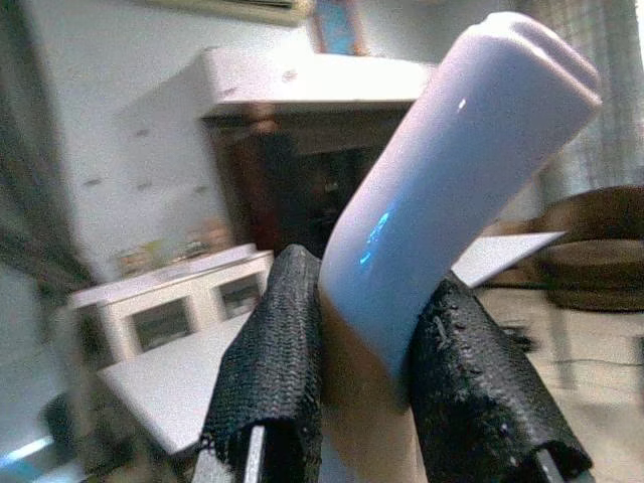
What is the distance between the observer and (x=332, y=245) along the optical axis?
0.08 meters

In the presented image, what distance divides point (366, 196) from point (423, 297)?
0.067ft

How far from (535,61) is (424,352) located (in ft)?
0.16

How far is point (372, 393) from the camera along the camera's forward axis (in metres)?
0.08

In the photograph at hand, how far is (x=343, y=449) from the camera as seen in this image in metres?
0.08

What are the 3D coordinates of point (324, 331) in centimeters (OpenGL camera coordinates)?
(0.0, -1.8, -7.6)

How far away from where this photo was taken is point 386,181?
0.236 feet

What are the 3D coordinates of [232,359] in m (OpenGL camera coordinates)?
(-0.014, -0.019, -0.062)

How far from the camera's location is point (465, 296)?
2.77 inches

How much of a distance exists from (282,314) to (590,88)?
6.2 centimetres

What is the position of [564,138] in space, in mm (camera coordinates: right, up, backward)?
(40, 16, -67)

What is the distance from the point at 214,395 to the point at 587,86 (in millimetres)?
77

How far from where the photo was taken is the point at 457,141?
0.07 meters

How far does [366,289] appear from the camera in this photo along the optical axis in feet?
0.23

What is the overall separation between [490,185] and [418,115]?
17 mm

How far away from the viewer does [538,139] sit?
6.6 cm

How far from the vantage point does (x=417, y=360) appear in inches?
2.57

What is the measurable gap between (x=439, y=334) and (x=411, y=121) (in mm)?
37
